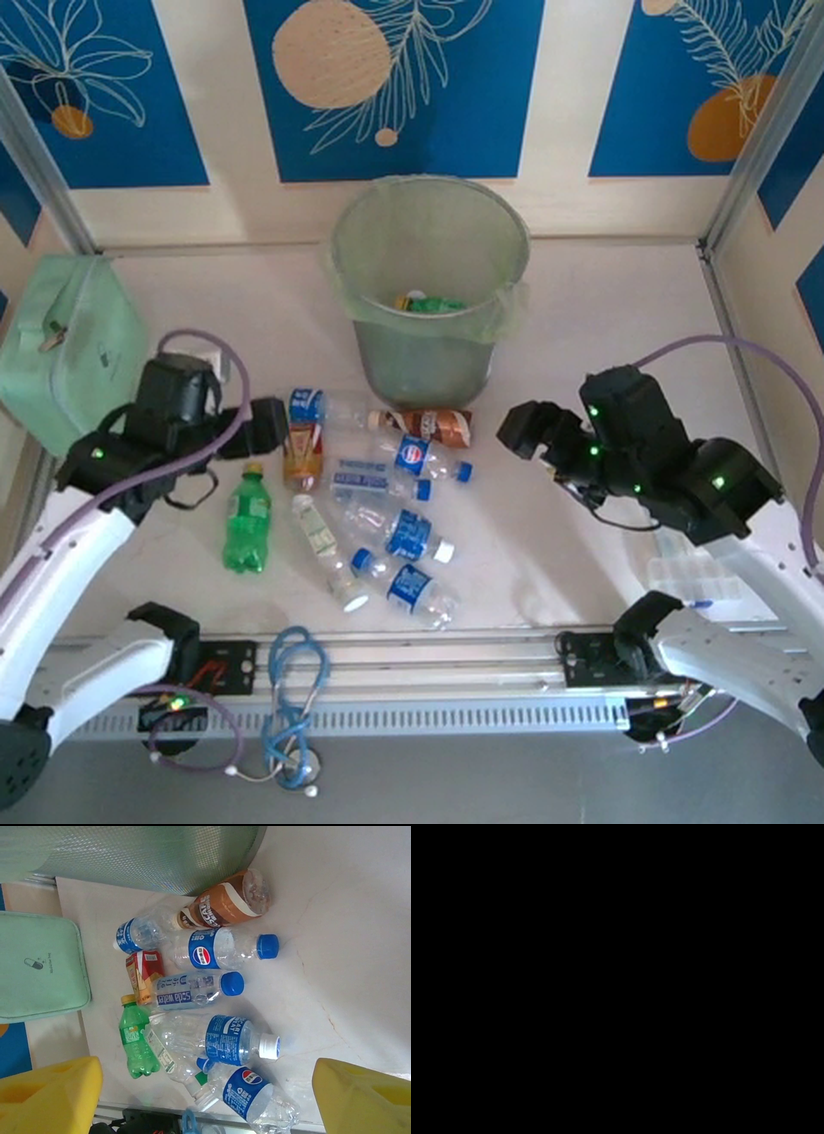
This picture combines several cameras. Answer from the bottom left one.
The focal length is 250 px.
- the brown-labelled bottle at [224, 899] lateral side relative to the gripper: right
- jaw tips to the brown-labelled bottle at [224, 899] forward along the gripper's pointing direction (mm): 242
